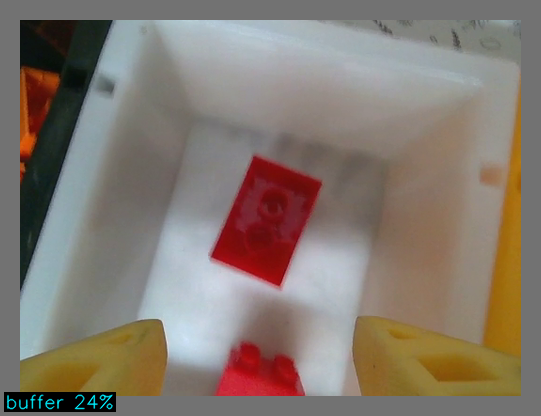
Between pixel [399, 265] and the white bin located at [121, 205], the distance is 10.1 cm.
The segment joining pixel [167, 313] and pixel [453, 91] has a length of 14.4 cm.
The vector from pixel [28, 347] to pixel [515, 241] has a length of 12.9 cm.
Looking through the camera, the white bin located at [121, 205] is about 11.9 cm away.
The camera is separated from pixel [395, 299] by 13.4 cm.
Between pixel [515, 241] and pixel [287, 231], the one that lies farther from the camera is pixel [287, 231].
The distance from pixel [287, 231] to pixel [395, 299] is 4.8 cm.
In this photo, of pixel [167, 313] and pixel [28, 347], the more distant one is pixel [167, 313].
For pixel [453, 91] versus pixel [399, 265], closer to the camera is pixel [453, 91].
